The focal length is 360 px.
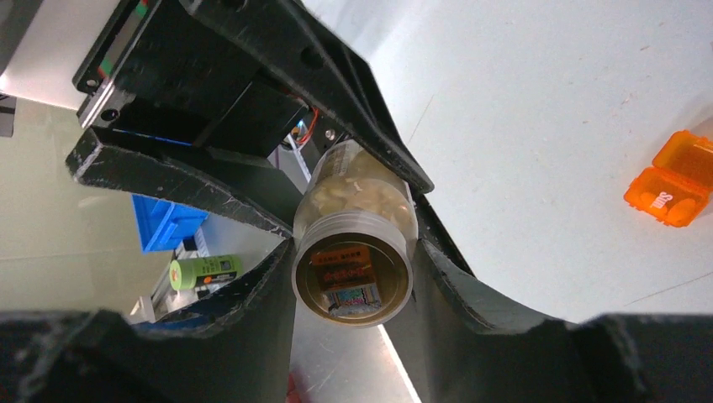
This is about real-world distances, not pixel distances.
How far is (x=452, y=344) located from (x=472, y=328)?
0.016m

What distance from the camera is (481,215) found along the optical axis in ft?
1.158

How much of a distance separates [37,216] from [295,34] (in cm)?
135.7

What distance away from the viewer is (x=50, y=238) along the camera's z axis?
112.3 cm

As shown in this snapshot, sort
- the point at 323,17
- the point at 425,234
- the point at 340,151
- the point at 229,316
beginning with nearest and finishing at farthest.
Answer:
the point at 229,316 → the point at 340,151 → the point at 425,234 → the point at 323,17

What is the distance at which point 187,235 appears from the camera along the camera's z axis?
0.769 m

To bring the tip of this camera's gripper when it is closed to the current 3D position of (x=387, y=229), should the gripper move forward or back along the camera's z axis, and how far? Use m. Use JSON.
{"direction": "back", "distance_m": 0.030}

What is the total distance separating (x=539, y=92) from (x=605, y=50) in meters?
0.055

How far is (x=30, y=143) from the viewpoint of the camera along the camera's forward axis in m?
1.017

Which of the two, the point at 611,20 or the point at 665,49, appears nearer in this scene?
the point at 665,49

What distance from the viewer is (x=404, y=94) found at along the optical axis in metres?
0.415

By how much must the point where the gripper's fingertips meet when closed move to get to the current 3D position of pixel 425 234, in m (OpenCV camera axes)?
(0.073, 0.017, 0.245)

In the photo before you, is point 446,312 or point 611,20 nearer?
point 446,312

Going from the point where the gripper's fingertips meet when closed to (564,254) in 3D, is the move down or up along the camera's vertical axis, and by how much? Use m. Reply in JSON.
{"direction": "down", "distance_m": 0.027}

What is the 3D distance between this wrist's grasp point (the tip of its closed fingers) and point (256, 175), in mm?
65

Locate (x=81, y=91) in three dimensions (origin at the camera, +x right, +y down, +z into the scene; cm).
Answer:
(-9.7, -3.9, 12.5)

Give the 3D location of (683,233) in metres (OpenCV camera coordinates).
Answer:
(0.229, 0.022, 0.252)

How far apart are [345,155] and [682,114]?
0.256m

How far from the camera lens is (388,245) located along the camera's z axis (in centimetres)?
11.4

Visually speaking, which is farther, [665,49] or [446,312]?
[665,49]

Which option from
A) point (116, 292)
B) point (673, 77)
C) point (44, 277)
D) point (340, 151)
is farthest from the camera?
point (116, 292)

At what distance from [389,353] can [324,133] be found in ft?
0.959

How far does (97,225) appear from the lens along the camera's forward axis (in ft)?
3.958

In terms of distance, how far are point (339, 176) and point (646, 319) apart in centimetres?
11.3

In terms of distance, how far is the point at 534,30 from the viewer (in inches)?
12.60

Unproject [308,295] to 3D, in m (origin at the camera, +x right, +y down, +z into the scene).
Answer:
(-0.017, 0.031, 0.121)

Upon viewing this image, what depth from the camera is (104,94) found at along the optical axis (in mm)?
125
